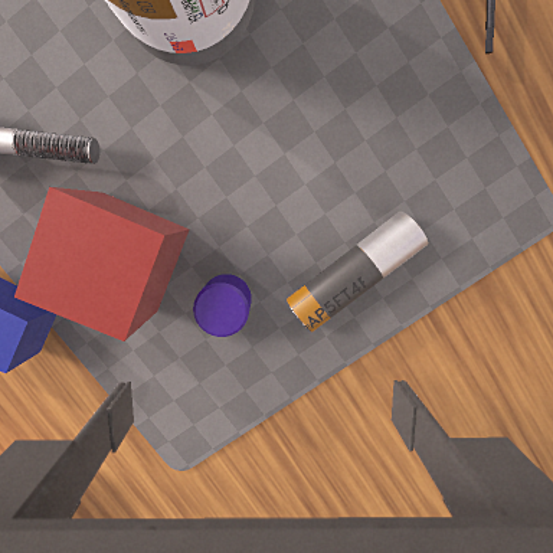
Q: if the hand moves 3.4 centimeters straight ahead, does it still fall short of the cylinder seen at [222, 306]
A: yes
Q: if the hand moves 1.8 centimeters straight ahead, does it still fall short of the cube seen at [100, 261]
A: yes
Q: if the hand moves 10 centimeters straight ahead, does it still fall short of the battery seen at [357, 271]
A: no
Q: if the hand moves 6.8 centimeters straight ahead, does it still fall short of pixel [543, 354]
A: yes
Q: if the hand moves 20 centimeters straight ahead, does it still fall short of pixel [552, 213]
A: no
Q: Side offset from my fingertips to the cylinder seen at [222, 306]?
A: Probably 1.9 centimeters left.
